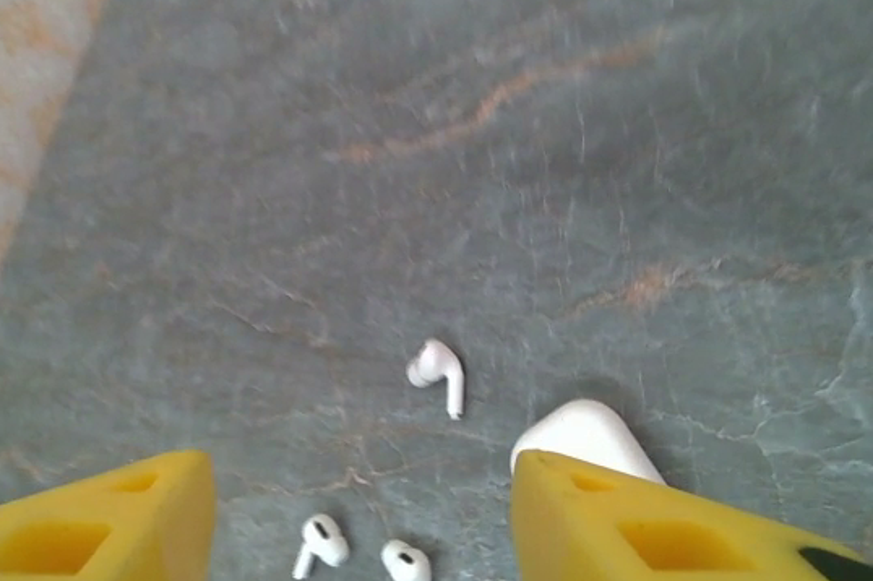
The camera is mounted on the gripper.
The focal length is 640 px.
**Measured only along the gripper's pointing direction, how far away from the fingertips is the white earbud located at 435,362? Use a full sentence.**
The axial distance from the jaws to the white earbud located at 435,362 is 14.9 centimetres.

**Measured only along the gripper's pointing direction, how far away from the fingertips is the seated earbud located at 323,537? Use a full sentence.**
The axial distance from the jaws to the seated earbud located at 323,537 is 12.1 centimetres.

**If I want the fingers aimed exactly at the seated earbud located at 323,537, how do I shift them without going forward? Use a full sentence.**
For a straight-on approach to the seated earbud located at 323,537, shift the end effector 1.6 centimetres to the left and 16.3 centimetres down.

**Where's the white earbud located at 435,362 relative to the claw, left or right? Use a full sentence.**
With respect to the fingers, the white earbud located at 435,362 is located on the right.

